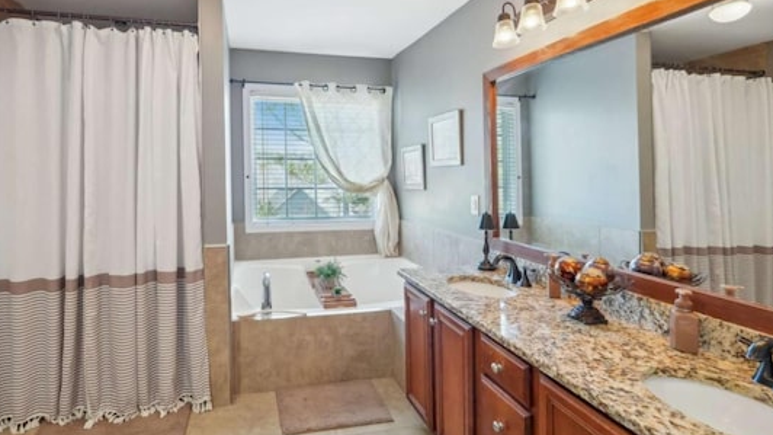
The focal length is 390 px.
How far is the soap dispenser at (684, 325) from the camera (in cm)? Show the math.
Opposite edges: (684, 287), (684, 353)
Real size ≈ 20.1 cm
Size in pixels = 353 − 287 = 66 px
Depth = focal length × real size ÷ size in pixels = 390 × 20.1 ÷ 66 = 118.8 cm
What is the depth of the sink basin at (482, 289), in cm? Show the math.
Opposite edges: (449, 284), (515, 294)
Real size ≈ 35.2 cm
Size in pixels = √((515 − 449)² + (294 − 284)²) = 67 px
Depth = focal length × real size ÷ size in pixels = 390 × 35.2 ÷ 67 = 204.9 cm
